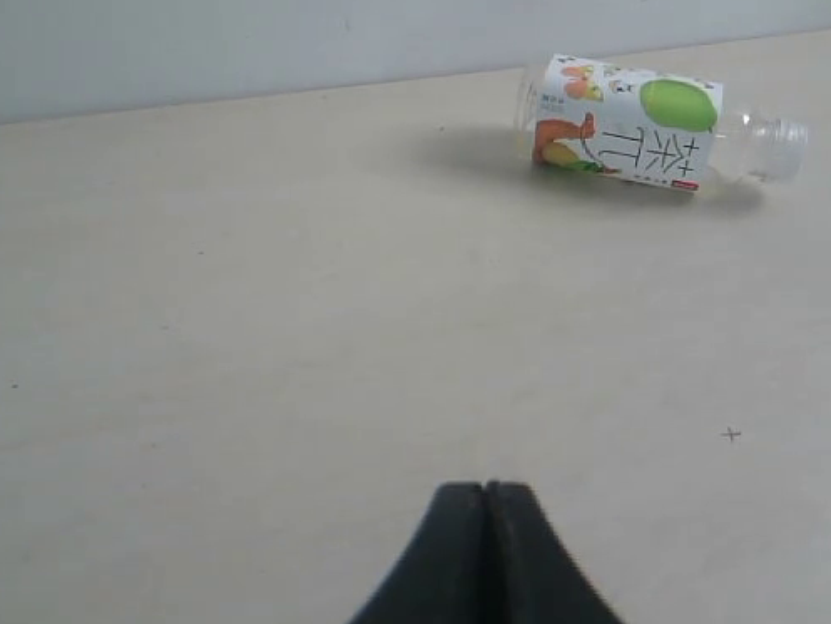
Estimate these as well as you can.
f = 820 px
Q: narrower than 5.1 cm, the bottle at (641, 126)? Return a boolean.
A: false
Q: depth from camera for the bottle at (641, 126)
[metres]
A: It's 0.502 m away.
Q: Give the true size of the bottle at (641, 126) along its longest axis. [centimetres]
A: I'd guess 20.3 cm.
